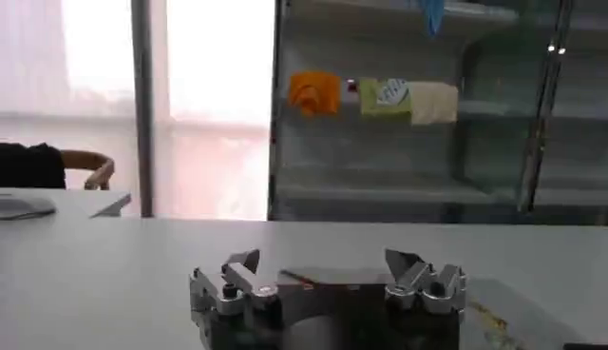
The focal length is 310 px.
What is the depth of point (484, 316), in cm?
37.4
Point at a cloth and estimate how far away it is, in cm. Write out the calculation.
Pixel: (315, 86)
Edge pixels: (289, 93), (339, 93)
Apparent size = 339 − 289 = 50 px
Actual size ≈ 18.2 cm
Distance = focal length × actual size / apparent size = 310 × 18.2 / 50 = 112.8 cm
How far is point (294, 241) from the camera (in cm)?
56.4
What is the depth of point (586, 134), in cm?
167.5
